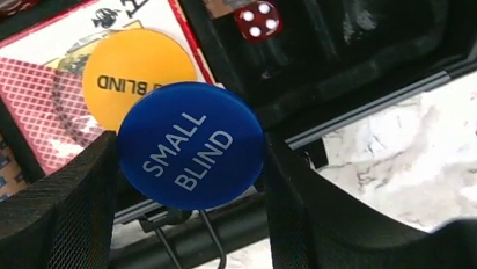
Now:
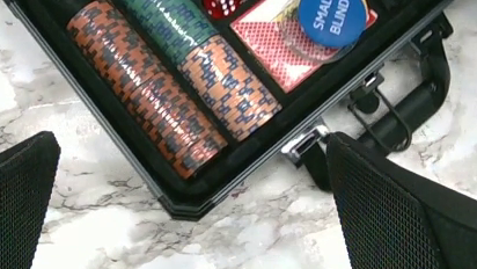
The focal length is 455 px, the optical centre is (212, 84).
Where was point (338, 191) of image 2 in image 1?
on the gripper
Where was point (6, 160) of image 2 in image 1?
on the gripper
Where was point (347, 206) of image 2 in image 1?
on the gripper
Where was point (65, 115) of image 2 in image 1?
out of view
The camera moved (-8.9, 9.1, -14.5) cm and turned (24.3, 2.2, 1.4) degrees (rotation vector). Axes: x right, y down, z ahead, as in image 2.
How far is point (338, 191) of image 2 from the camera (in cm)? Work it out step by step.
Same point in image 1: it moves with the camera, so can't triangulate
Estimated depth ≈ 13.6 cm
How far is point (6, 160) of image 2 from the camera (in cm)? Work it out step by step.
Same point in image 1: it moves with the camera, so can't triangulate
Estimated depth ≈ 11.4 cm
